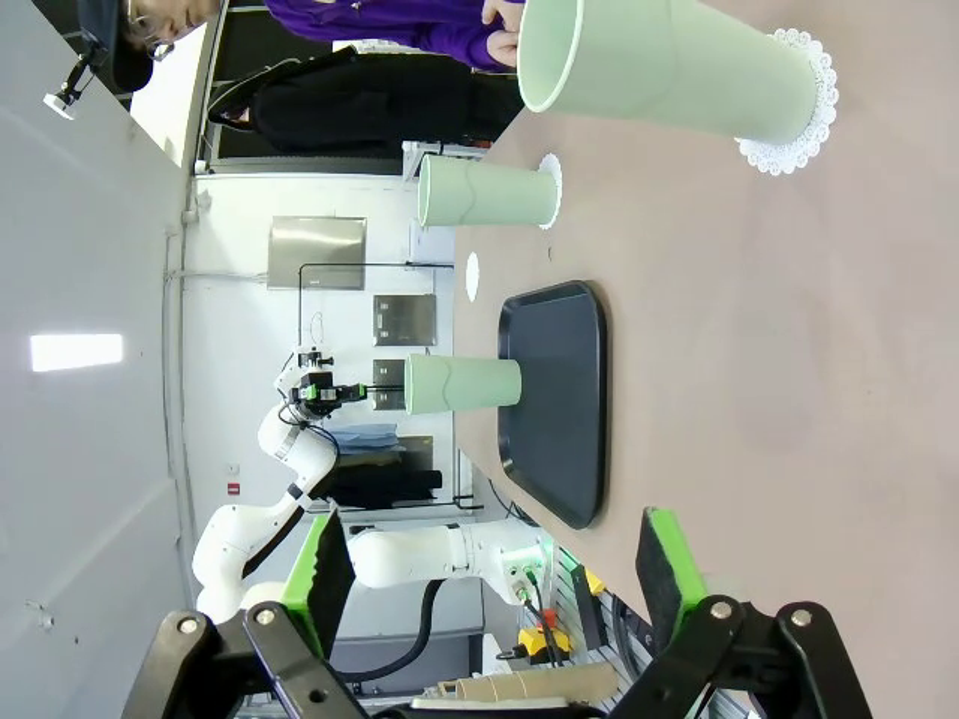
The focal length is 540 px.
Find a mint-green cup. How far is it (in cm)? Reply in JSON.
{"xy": [441, 382], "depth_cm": 72.5}
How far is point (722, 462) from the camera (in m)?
0.35
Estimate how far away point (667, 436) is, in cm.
42.2
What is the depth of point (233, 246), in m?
4.07
